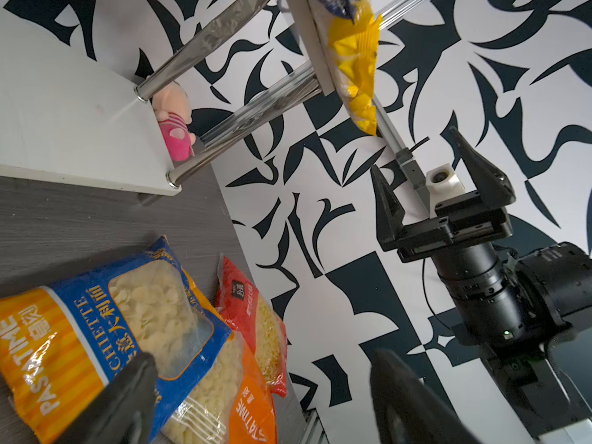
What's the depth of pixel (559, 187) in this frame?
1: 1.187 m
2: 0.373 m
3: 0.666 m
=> 3
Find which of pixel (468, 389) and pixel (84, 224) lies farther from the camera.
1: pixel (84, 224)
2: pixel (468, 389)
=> 2
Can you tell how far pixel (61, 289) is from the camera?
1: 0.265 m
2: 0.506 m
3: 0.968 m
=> 1
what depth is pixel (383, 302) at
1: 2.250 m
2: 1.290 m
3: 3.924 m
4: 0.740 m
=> 4
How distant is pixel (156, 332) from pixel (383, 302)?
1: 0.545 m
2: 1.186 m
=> 1
